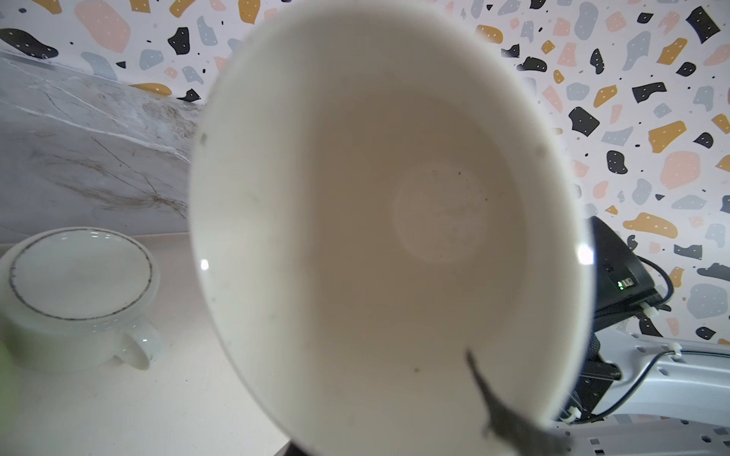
Input: Which is the far one, pixel (665, 68) or the white mug at (79, 292)?
A. pixel (665, 68)
B. the white mug at (79, 292)
Output: A. pixel (665, 68)
Input: Which one's nearer, pixel (640, 155) or pixel (640, 375)?
A. pixel (640, 155)
B. pixel (640, 375)
Output: B. pixel (640, 375)
Input: Give me the range from the camera to pixel (521, 58).
A. 55.3 cm
B. 29.9 cm
Output: A. 55.3 cm
